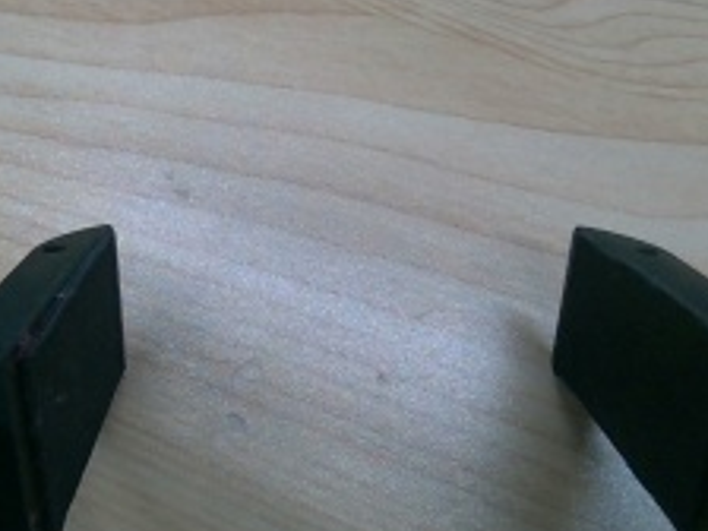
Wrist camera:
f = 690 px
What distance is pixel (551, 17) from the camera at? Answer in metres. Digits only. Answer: 0.142
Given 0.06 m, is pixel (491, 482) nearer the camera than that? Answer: no
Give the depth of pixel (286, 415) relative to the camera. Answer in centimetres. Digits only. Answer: 10.1
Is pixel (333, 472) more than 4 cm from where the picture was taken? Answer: yes
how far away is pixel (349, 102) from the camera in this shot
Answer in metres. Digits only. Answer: 0.128
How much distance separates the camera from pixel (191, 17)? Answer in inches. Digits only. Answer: 5.3
